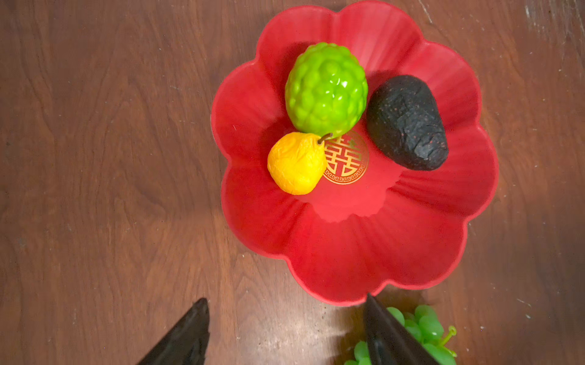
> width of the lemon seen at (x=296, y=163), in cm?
About 5.2 cm.
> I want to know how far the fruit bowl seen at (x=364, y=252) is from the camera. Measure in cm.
About 19.4 cm.
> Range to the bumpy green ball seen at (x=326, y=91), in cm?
About 16.4 cm.
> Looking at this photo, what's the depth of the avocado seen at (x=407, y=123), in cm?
About 17.9 cm.
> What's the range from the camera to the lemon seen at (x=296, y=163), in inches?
About 6.7 in.
